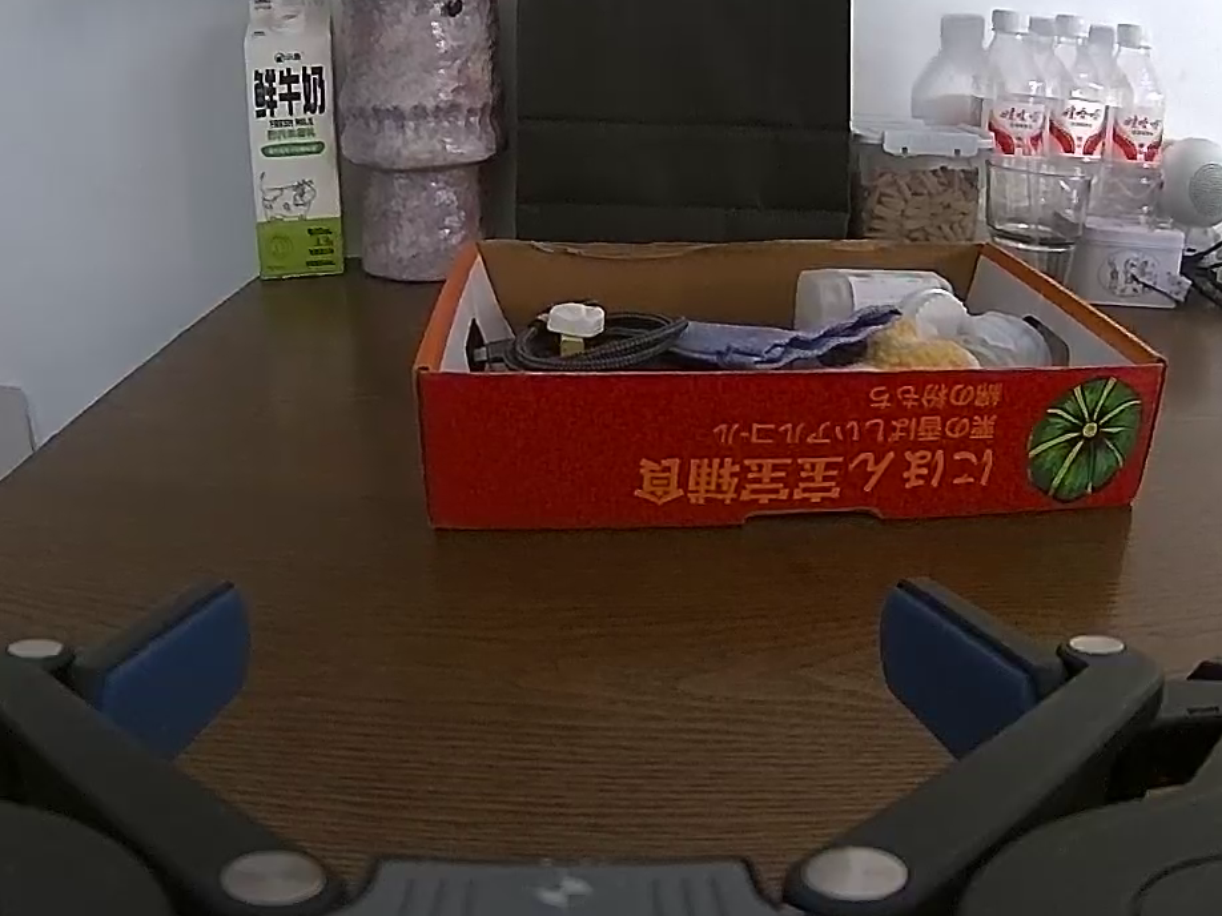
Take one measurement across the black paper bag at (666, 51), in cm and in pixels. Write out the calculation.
Actual span ~ 24.9 cm
Endpoints: (514, 50), (848, 54)
Span in the image = sqrt((848 - 514)**2 + (54 - 50)**2) = 334 px
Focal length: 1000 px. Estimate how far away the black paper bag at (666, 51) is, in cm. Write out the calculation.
Distance = focal length * actual span / span in the image = 1000 * 24.9 / 334 = 74.6 cm
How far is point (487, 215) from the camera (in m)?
0.81
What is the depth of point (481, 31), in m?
0.73
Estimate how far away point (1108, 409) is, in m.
0.39
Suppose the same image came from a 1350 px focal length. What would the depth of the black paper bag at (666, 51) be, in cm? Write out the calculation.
Distance = focal length * actual span / span in the image = 1350 * 24.9 / 334 = 100.6 cm
